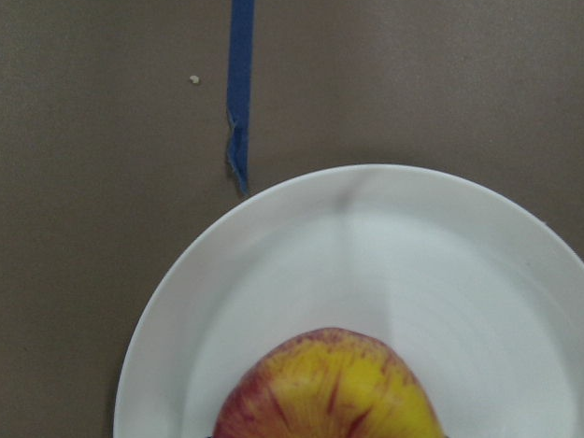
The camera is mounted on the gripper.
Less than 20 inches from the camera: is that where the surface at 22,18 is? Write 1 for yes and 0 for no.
1
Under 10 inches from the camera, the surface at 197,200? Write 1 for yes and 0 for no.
1
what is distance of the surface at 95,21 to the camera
Its depth is about 8.4 inches.
